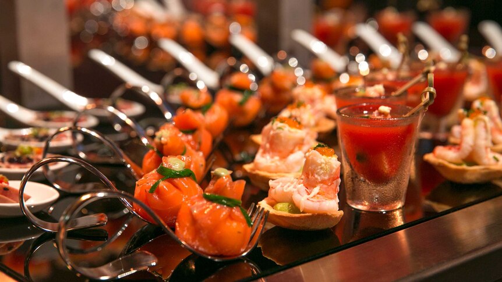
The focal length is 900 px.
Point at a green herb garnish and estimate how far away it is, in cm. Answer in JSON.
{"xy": [228, 204], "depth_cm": 43.7}
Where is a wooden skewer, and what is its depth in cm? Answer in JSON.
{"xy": [425, 96], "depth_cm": 49.8}
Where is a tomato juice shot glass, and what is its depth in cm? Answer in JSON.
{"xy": [376, 154], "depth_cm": 50.4}
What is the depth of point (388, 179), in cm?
51.1
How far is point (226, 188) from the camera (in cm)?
43.9
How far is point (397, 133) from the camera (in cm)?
49.9
